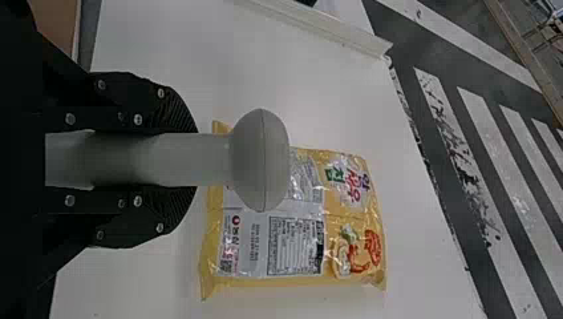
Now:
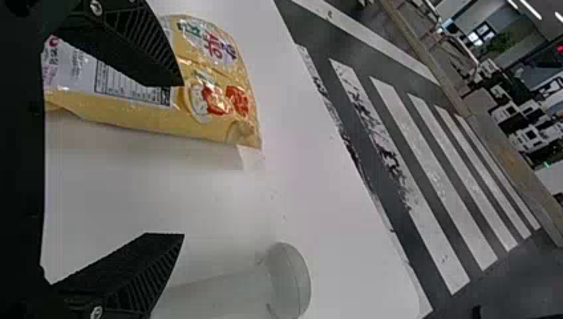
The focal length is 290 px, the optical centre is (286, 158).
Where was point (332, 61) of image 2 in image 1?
[417, 71]
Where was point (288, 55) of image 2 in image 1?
[401, 137]
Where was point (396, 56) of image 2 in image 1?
[490, 59]
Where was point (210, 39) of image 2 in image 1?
[351, 178]
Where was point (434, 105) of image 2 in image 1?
[532, 119]
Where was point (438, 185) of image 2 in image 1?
[527, 218]
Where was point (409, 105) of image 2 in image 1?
[500, 120]
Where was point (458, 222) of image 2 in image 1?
[548, 265]
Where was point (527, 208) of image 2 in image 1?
out of view
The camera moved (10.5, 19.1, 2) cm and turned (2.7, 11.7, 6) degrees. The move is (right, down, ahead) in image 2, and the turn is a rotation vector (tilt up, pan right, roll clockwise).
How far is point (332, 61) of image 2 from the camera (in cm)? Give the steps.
Same point in image 1: (417, 71)
Lens distortion: small
With the camera's turn undone = (417, 71) rotated by (-2.7, -11.7, -6) degrees = (342, 81)
Parallax in y = 81 - 61 = 20 px
Pixels from centre = 81 - 158 = -77 px
Depth = (focal length * move down - pixels from centre * move ahead) / parallax = (290 * 19.1 - (-77) * 2) / 20 = (5539 - (-154)) / 20 = 5693 / 20 = 284.6 cm
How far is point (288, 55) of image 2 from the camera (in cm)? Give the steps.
Same point in image 1: (401, 137)
Lens distortion: small
With the camera's turn undone = (401, 137) rotated by (-2.7, -11.7, -6) degrees = (335, 143)
Parallax in y = 143 - 55 = 88 px
Pixels from centre = 143 - 158 = -15 px
Depth = (focal length * move down - pixels from centre * move ahead) / parallax = (290 * 19.1 - (-15) * 2) / 88 = (5539 - (-30)) / 88 = 5569 / 88 = 63.3 cm
